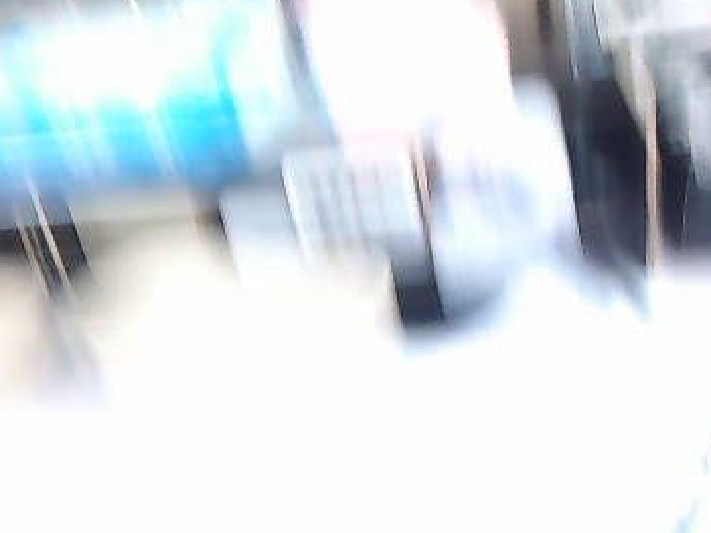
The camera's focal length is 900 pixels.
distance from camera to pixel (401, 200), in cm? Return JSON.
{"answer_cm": 53.1}

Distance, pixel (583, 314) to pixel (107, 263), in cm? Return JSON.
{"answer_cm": 31.3}

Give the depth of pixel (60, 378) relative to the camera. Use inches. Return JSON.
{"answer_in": 21.8}

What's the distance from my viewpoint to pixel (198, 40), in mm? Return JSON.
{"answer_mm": 573}

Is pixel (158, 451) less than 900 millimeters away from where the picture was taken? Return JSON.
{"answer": true}

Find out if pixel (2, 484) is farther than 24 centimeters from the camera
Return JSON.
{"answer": true}

